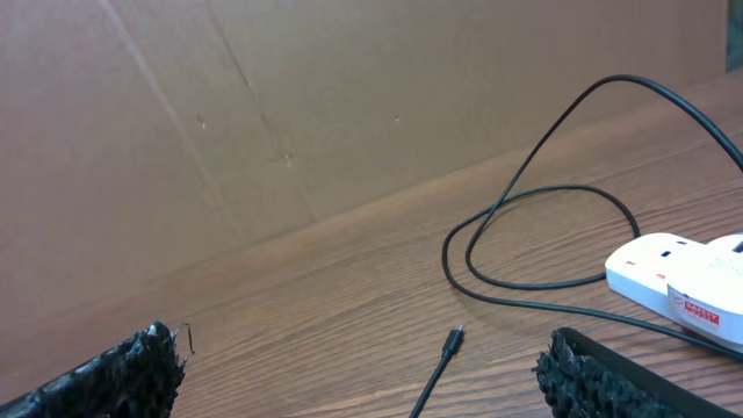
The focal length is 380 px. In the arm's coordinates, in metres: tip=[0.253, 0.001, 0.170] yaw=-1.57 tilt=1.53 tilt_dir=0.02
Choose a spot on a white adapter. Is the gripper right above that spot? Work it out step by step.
White adapter: at (677, 274)
Where the gripper would land: below the picture
Error right in the picture ≈ 0.161 m
Error up in the picture ≈ 0.134 m
Picture right, in the arm's axes = (cos(yaw), sin(yaw)) = (cos(-1.57), sin(-1.57)) = (0.001, -1.000)
Picture up, in the arm's axes = (-sin(yaw), cos(yaw)) = (1.000, 0.001)
Move = error right × picture right + error up × picture up = 0.161 × (0.001, -1.000) + 0.134 × (1.000, 0.001) = (0.134, -0.161) m
Goal = tip + move = (0.253, 0.001) + (0.134, -0.161) = (0.387, -0.160) m
Length of the move = √(0.134² + (-0.161)²) = 0.209 m
Lined up (within 0.02 m)? 0.209 ≥ 0.02, so no
